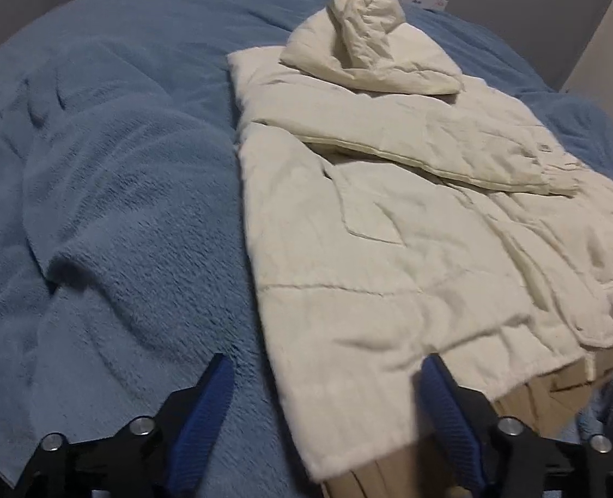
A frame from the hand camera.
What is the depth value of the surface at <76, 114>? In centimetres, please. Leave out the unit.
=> 24.8
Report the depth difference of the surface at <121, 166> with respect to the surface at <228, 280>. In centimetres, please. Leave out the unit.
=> 4.7
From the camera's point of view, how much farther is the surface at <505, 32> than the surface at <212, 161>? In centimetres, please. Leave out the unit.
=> 135.1
